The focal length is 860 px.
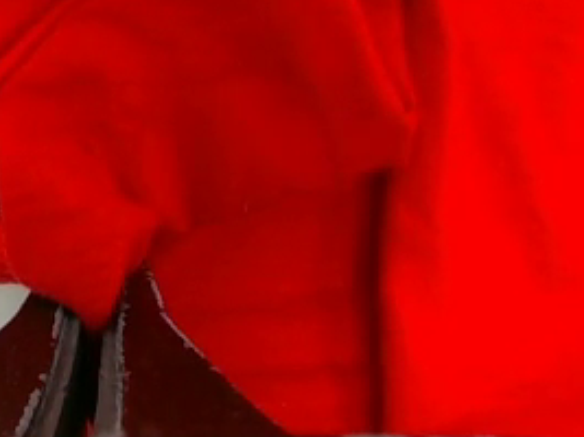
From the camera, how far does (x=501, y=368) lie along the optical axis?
0.17m

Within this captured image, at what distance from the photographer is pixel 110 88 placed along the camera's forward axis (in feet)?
0.39

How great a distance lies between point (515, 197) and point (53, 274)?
0.09 m

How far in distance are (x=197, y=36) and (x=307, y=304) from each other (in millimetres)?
55

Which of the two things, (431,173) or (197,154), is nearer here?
(197,154)

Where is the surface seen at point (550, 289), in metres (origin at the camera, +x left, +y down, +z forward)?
(-0.048, 0.013, 0.174)

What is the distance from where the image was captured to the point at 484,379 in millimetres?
171

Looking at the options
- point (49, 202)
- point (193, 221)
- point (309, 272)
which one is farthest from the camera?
point (309, 272)

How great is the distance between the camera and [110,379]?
88 mm

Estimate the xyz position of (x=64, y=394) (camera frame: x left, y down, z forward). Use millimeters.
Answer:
(22, 17, 84)

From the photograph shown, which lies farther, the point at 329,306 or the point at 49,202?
the point at 329,306

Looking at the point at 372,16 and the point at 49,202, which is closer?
the point at 49,202

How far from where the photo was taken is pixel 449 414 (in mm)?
170

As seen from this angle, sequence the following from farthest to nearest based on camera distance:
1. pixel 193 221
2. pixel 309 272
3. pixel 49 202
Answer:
pixel 309 272 → pixel 193 221 → pixel 49 202

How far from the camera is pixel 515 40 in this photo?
0.16 metres

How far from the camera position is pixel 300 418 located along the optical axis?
164 millimetres

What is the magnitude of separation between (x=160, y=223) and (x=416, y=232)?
5.1cm

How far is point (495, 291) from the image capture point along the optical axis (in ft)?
0.55

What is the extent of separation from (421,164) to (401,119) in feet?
0.04

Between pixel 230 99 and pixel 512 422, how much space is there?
89 mm

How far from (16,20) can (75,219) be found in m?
0.03

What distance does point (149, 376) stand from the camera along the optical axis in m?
0.09

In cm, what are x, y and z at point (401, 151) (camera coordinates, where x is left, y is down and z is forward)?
(-1.8, -1.1, 15.0)
